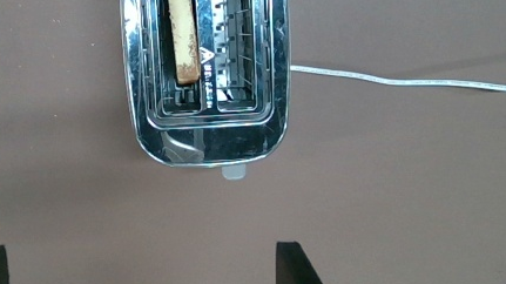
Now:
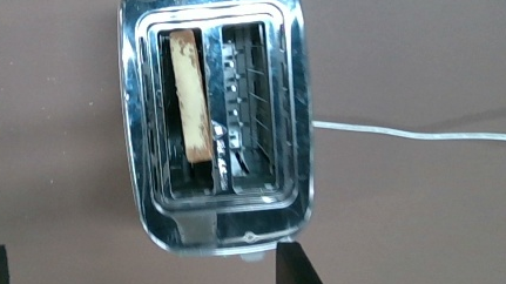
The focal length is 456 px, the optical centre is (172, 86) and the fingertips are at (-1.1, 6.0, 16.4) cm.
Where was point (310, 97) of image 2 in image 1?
[288, 29]
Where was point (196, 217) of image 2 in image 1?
[184, 132]
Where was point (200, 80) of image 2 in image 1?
[190, 6]
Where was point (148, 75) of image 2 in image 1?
[145, 6]
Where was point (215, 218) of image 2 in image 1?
[201, 133]
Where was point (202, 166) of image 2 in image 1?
[191, 88]
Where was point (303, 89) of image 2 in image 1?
[282, 21]
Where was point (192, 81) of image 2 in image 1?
[184, 5]
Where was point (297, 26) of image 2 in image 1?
out of view
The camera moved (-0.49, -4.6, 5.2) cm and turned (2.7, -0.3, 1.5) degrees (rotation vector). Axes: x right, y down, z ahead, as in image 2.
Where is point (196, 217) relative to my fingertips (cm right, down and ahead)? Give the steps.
Same point in image 1: (184, 132)
Lens distortion: small
Corrected for the turn = (184, 132) rotated by (-2.7, 0.3, -1.5) degrees = (188, 153)
Shift in y = 153 - 217 = -64 px
Pixels from centre = 153 - 86 = 67 px
Depth = (focal length * move down - pixels from centre * move ahead) / shift = (456 * (-4.6) - 67 * 5.2) / (-64) = (-2097.6 - 348.4) / (-64) = -2446 / (-64) = 38.2 cm
Right of the camera = (x - centre x) * depth / focal length = (196 - 172) * 38.2 / 456 = 2.0 cm
Down from the camera = (y - centre y) * depth / focal length = (217 - 86) * 38.2 / 456 = 11.0 cm
From the fingertips = (right, down, depth) - fingertips = (2.0, 11.0, 38.2) - (-1.1, 6.0, 16.4) = (3.1, 5.0, 21.8) cm
If I closed now, would that point be between the fingertips? no
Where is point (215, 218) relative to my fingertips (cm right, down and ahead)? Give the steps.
Same point in image 1: (201, 133)
Lens distortion: small
Corrected for the turn = (201, 133) rotated by (-2.7, 0.3, -1.5) degrees = (205, 154)
Shift in y = 154 - 218 = -64 px
Pixels from centre = 154 - 86 = 68 px
Depth = (focal length * move down - pixels from centre * move ahead) / shift = (456 * (-4.6) - 68 * 5.2) / (-64) = (-2097.6 - 353.6) / (-64) = -2451.2 / (-64) = 38.3 cm
Right of the camera = (x - centre x) * depth / focal length = (215 - 172) * 38.3 / 456 = 3.6 cm
Down from the camera = (y - centre y) * depth / focal length = (218 - 86) * 38.3 / 456 = 11.1 cm
From the fingertips = (right, down, depth) - fingertips = (3.6, 11.1, 38.3) - (-1.1, 6.0, 16.4) = (4.7, 5.1, 21.9) cm
If I closed now, would that point be between the fingertips? no
